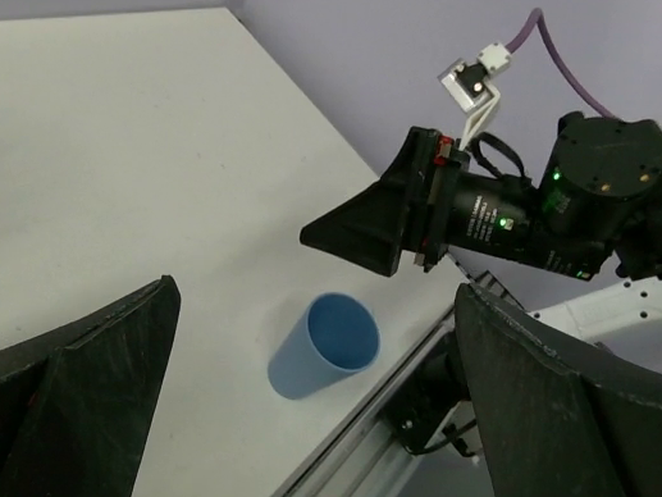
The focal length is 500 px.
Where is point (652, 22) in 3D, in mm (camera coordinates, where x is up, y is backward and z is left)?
(284, -610, -404)

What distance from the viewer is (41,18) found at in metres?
0.712

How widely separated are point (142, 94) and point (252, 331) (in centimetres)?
39.2

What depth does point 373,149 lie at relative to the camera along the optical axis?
93.8cm

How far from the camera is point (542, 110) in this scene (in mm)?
731

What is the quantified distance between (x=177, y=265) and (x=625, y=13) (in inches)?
25.55

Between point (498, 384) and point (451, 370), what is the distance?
21.44 inches

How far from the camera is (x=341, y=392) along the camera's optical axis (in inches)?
24.60

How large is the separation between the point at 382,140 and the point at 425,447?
21.02 inches

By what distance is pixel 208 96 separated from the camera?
2.605 ft

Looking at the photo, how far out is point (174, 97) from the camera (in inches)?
29.79

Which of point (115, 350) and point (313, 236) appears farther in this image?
point (313, 236)

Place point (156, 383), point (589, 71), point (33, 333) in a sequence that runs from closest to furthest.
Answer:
point (156, 383), point (33, 333), point (589, 71)

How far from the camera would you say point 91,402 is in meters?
0.099

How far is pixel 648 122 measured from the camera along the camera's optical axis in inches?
10.97

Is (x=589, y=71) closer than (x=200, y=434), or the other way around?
(x=200, y=434)

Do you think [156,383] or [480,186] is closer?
[156,383]

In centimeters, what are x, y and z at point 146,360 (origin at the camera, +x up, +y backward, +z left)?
(-2.8, -12.7, 4.6)

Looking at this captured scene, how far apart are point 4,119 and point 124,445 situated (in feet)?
2.053

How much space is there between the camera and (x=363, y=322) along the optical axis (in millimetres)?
543

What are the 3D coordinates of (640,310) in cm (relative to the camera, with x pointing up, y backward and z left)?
(-6.5, -52.1, -32.5)

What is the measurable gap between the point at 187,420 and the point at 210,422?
2.4cm

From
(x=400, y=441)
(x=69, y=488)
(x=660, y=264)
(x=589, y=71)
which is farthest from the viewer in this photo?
(x=589, y=71)
